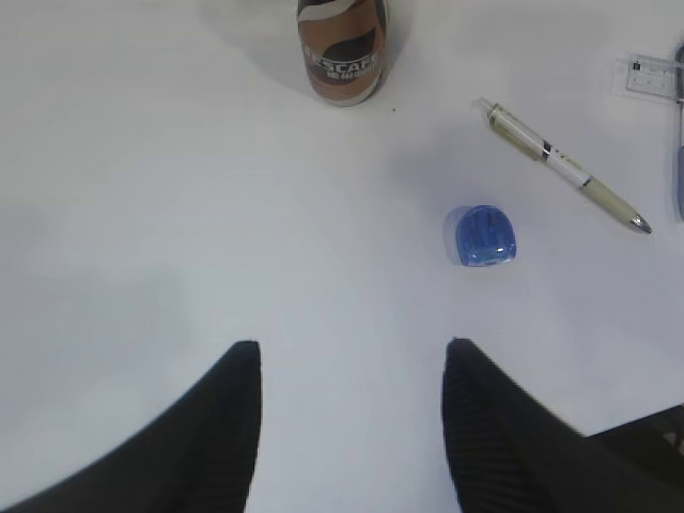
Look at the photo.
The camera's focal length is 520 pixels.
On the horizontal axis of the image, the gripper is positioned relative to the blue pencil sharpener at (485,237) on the left.
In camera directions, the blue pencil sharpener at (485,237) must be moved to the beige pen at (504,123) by 2.0cm to the right, 8.2cm up and 2.4cm forward.
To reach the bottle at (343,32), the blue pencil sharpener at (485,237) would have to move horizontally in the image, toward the left.
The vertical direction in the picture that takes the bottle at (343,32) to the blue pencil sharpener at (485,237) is down.
